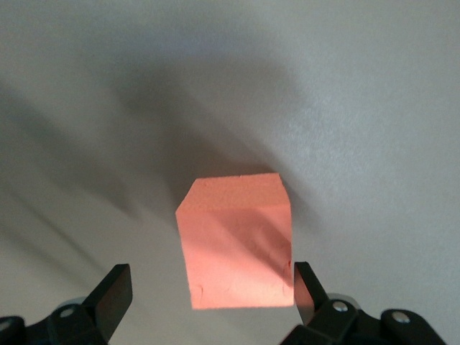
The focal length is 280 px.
Robot, is the orange block under 0.067 metres from your finger tips?
Answer: Yes.
